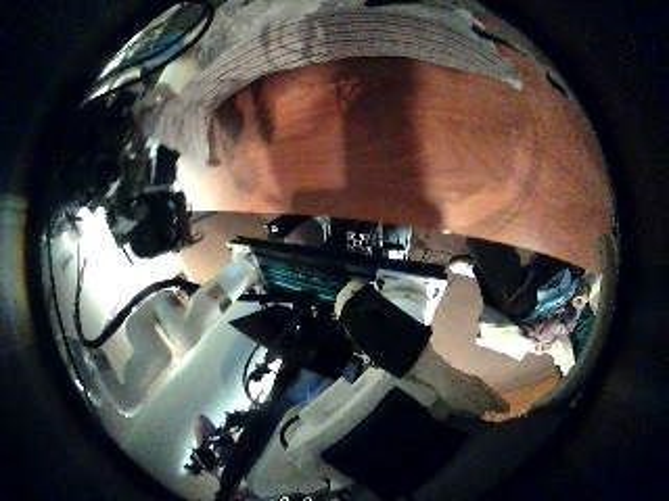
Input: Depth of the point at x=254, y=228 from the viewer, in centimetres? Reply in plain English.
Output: Measured from the camera, the point at x=254, y=228 is 148.5 centimetres away.
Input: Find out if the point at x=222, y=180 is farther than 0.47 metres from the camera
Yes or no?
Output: no
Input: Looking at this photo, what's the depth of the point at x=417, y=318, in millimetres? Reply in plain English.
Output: Measured from the camera, the point at x=417, y=318 is 265 millimetres away.
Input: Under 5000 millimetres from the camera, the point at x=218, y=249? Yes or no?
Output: yes
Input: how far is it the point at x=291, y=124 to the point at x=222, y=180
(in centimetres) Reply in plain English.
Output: The Euclidean distance from the point at x=291, y=124 to the point at x=222, y=180 measures 19.2 centimetres.
